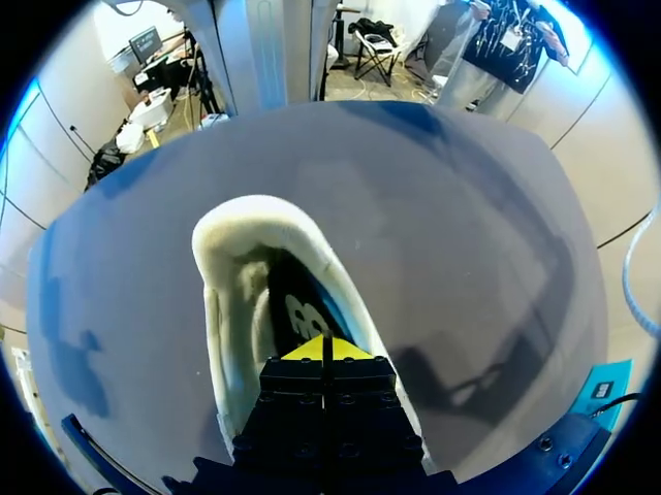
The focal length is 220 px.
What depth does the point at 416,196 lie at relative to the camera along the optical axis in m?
0.21

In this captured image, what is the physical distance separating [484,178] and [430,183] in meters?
0.11

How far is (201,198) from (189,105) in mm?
2163

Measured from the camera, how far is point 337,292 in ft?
0.28

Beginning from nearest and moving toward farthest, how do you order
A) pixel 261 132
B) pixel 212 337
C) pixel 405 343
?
pixel 212 337 → pixel 405 343 → pixel 261 132

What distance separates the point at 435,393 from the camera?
149mm

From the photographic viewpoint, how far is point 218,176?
20.8cm

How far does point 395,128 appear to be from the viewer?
0.825ft

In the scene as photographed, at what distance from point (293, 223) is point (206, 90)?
3.956ft

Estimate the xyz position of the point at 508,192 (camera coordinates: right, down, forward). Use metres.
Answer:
(0.271, -0.091, 0.237)

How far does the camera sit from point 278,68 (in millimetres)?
388

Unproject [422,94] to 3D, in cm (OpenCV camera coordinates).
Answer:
(93.2, -157.0, 159.3)

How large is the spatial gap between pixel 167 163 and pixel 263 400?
29.8 cm

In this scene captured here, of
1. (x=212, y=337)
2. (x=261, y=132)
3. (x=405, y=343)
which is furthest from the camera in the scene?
(x=261, y=132)

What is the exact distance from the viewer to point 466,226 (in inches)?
8.17

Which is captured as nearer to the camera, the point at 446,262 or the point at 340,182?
the point at 446,262

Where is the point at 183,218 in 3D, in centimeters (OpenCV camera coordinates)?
(-15.2, -3.6, 19.0)

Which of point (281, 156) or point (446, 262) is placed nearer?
point (446, 262)

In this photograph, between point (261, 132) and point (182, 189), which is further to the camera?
point (261, 132)

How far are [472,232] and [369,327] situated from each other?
0.19 m

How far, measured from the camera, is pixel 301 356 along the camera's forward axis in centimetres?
8.6

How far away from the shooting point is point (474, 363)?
15.9cm

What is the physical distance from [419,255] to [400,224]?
35mm
